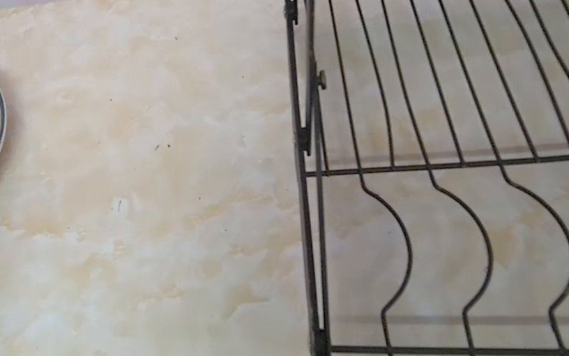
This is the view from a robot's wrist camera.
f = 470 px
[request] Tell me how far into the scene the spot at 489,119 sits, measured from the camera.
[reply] 32.2 centimeters.
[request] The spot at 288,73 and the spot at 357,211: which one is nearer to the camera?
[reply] The spot at 357,211.
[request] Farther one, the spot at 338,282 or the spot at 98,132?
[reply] The spot at 98,132.
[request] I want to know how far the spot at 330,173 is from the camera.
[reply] 30.7 centimeters.
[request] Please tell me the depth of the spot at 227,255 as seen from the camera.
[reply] 28.8 centimeters.
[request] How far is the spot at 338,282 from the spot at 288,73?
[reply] 14.7 centimeters.
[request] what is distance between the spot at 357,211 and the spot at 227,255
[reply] 8.0 centimeters.
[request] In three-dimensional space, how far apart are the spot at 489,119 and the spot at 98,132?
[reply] 26.0 centimeters.
